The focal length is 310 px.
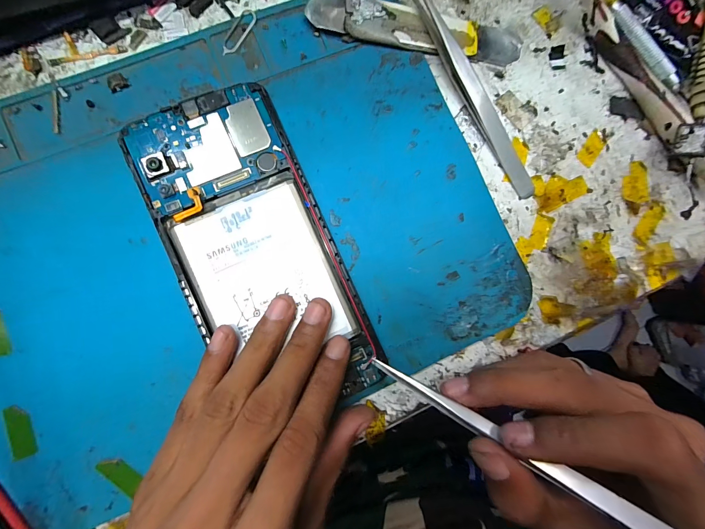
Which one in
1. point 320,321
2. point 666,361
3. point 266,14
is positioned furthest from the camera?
point 666,361

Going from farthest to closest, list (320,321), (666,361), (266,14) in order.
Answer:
1. (666,361)
2. (266,14)
3. (320,321)

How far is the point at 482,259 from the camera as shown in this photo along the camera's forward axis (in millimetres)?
160

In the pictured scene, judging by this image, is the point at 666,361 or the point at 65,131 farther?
the point at 666,361

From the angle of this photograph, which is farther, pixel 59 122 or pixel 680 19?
pixel 680 19

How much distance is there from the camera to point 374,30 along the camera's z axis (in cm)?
15.9

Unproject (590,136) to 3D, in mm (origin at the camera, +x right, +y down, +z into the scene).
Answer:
(133, -72, 173)

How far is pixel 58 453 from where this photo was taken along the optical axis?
0.456 feet

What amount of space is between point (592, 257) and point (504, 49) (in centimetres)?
12.3

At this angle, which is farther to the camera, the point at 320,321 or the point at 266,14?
the point at 266,14

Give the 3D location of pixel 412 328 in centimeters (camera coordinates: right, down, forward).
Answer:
(3.0, 3.3, 15.6)

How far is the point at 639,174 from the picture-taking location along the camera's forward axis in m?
0.174

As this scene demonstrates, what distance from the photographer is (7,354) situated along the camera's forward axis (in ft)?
0.460

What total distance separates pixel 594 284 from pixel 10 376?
286 millimetres

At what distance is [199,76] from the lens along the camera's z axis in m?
0.155

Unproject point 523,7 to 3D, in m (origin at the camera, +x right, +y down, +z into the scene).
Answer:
(0.097, -0.145, 0.175)

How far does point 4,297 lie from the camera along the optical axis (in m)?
0.142

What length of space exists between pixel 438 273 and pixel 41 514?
20.9cm

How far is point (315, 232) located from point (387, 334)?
6.1 cm

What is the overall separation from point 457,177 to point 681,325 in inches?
52.28

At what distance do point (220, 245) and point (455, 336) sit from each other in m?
0.122

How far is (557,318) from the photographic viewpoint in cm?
16.1

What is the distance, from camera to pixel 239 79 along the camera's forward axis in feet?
0.508
